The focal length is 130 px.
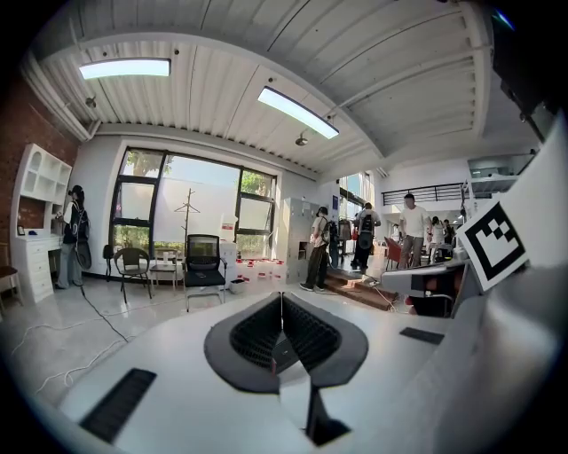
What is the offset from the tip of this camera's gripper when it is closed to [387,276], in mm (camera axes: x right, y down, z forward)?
(156, 18, 55)

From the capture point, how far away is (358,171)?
2.662 meters

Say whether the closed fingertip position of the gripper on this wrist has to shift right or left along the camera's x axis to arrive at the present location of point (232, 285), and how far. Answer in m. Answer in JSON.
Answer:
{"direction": "left", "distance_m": 0.763}

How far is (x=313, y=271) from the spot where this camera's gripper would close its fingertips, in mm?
2512

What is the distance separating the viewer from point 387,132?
1.595 metres

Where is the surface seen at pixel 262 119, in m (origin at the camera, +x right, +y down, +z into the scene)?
(-0.272, -1.769, 1.777)

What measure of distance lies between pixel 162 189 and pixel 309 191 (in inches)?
135.21

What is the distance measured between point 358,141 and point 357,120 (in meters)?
0.659

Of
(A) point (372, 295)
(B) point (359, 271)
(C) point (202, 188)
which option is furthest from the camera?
(B) point (359, 271)

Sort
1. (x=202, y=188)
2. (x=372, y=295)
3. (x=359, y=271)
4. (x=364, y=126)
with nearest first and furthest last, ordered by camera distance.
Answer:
(x=364, y=126), (x=372, y=295), (x=202, y=188), (x=359, y=271)

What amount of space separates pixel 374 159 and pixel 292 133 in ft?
5.670

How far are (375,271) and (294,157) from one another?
3.387 metres

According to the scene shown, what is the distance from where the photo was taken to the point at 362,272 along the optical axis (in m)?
2.780

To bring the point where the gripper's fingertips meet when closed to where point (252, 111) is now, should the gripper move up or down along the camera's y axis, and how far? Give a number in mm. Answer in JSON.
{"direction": "up", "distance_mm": 1835}

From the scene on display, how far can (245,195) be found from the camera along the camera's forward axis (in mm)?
2908

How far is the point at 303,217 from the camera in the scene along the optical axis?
286.8 cm

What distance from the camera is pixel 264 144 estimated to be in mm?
2495

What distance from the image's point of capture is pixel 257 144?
2.464 meters

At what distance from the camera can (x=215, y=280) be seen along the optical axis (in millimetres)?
1479

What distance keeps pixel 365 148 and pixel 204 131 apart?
10.311ft

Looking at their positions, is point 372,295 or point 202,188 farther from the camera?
point 202,188

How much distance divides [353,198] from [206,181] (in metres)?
5.347

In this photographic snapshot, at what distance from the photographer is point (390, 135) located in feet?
5.345

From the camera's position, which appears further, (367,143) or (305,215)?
(305,215)

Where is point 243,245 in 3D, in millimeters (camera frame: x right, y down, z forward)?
(-804, 359, 2949)

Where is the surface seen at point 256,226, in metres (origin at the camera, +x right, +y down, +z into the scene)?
(-0.524, -0.065, 3.101)
